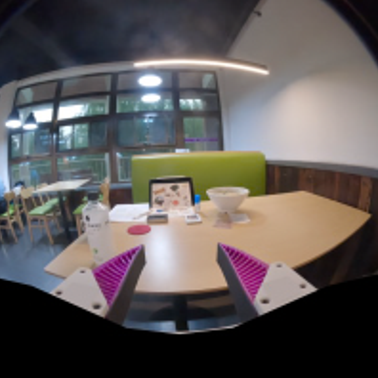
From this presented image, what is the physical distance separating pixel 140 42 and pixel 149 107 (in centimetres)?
147.0

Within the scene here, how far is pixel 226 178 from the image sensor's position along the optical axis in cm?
156.7

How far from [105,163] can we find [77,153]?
694 millimetres

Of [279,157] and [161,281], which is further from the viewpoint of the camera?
[279,157]

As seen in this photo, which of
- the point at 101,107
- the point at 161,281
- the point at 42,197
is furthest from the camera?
the point at 101,107

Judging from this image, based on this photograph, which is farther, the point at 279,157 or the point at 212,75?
the point at 212,75

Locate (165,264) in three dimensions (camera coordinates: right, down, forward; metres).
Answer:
(-0.059, 0.195, 0.397)

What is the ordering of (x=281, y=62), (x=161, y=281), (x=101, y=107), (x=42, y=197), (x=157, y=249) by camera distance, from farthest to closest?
(x=101, y=107) → (x=42, y=197) → (x=281, y=62) → (x=157, y=249) → (x=161, y=281)

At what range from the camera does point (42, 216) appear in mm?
1518

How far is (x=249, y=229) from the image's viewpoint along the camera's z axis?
0.57 m

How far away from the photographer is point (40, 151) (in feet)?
8.01

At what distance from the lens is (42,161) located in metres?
2.50

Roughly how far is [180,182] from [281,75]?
5.119 feet

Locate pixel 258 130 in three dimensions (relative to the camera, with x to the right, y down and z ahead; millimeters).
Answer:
(943, -768, 2003)

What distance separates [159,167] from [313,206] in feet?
4.20

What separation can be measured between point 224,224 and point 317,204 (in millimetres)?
594

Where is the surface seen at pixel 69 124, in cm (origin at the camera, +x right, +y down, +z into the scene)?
(-251.6, -133.8, 265.9)

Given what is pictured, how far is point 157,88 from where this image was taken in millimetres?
3061

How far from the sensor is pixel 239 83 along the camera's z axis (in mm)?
2259

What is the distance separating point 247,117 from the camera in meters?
2.26

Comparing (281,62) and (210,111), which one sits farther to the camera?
(210,111)

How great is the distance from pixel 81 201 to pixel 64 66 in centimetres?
304.4

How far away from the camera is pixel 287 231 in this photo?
0.51m
